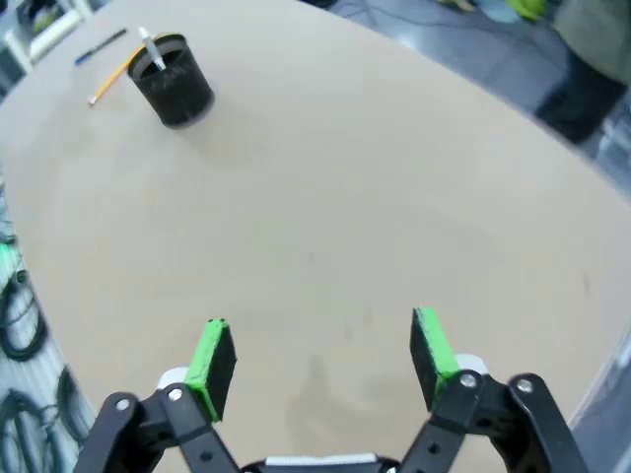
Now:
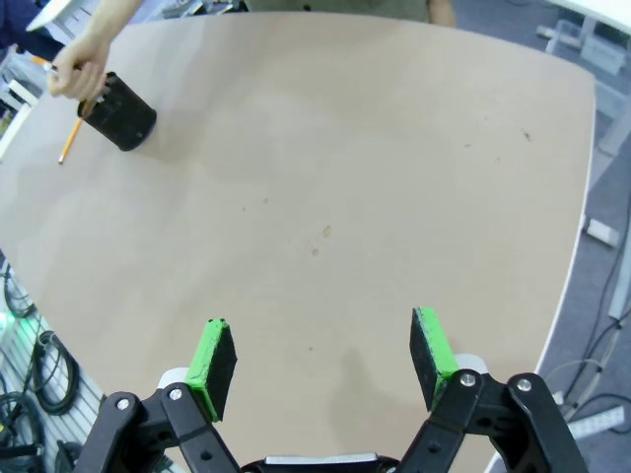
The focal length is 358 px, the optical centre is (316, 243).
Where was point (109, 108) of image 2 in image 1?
[165, 76]
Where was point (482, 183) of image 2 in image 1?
[533, 322]
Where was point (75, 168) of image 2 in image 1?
[105, 118]
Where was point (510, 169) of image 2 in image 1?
[561, 315]
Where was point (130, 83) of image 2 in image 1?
[193, 45]
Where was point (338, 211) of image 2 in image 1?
[387, 301]
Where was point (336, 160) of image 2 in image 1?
[401, 241]
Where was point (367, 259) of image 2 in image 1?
[400, 363]
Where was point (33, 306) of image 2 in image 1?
[16, 237]
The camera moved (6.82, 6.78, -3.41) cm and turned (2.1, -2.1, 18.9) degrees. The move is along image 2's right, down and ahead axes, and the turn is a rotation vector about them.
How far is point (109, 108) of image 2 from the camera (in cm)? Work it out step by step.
Match in image 1: (165, 76)
Lens distortion: too large to triangulate
Depth ≈ 40.1 cm
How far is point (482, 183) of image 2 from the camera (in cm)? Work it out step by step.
Match in image 1: (533, 322)
Lens distortion: too large to triangulate
Depth ≈ 30.7 cm
